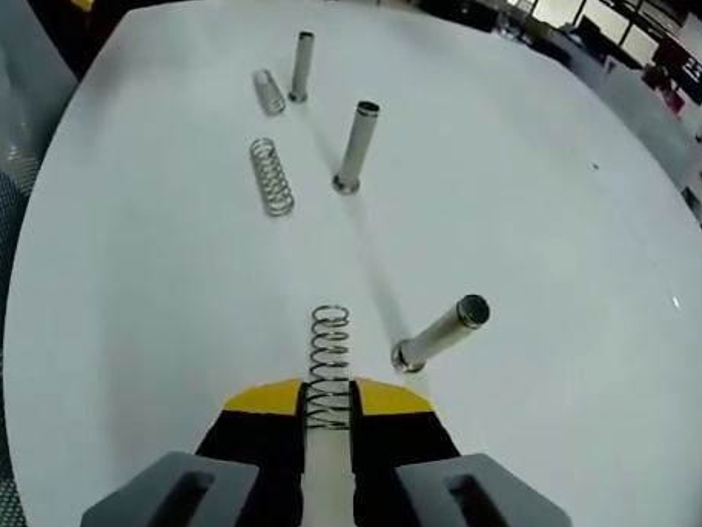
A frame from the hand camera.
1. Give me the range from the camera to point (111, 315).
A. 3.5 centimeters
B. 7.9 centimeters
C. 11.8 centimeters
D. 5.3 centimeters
C. 11.8 centimeters
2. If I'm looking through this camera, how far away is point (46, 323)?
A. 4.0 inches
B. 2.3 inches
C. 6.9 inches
A. 4.0 inches
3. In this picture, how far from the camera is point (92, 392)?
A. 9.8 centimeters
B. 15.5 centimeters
A. 9.8 centimeters
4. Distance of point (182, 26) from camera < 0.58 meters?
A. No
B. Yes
B. Yes
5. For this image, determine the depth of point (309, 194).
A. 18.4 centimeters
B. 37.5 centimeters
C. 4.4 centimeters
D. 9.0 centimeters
A. 18.4 centimeters
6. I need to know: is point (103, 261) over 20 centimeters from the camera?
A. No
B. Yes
A. No
